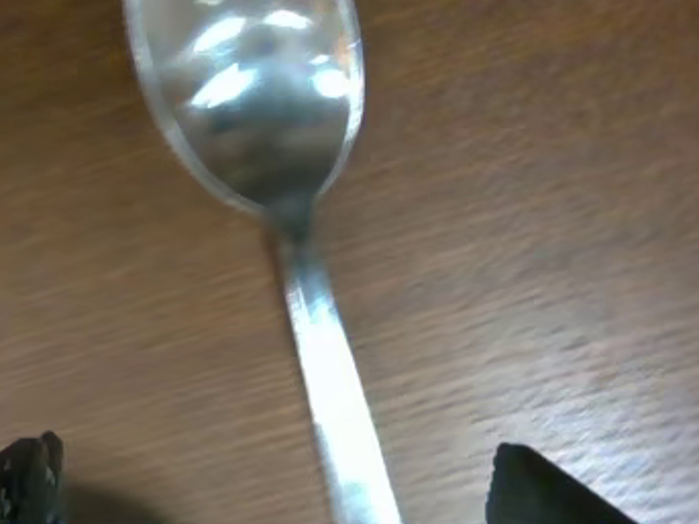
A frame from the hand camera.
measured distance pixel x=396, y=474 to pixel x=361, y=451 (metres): 0.011
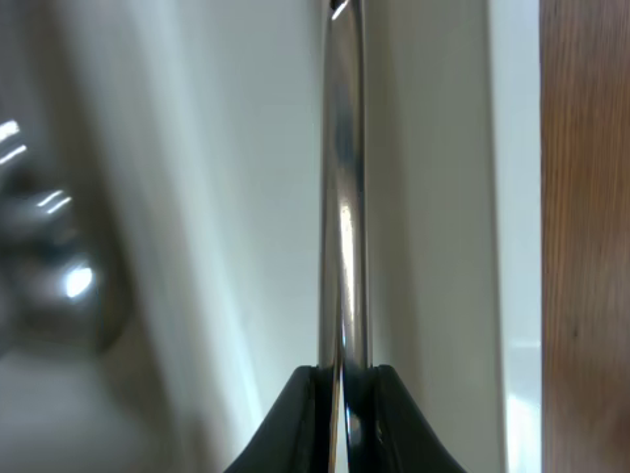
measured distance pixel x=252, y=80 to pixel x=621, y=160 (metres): 0.172
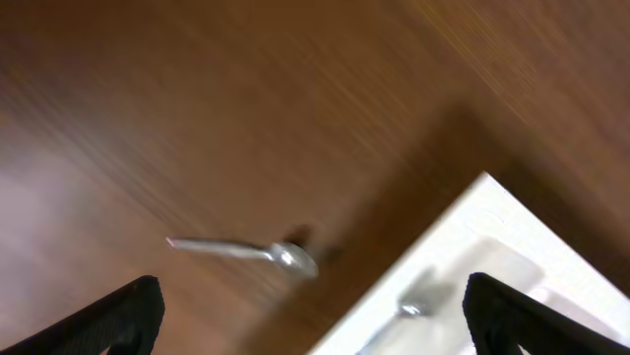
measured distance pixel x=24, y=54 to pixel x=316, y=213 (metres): 0.269
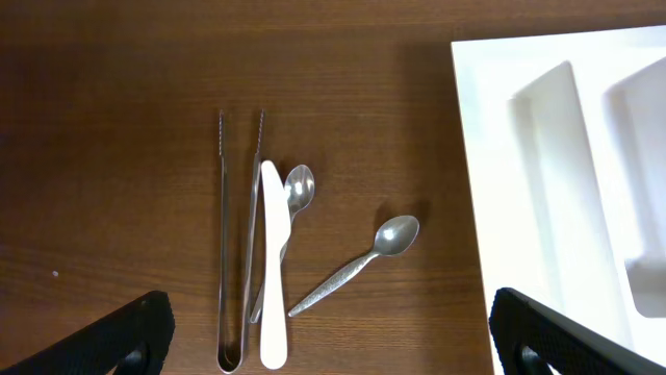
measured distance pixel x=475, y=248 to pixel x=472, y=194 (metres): 0.063
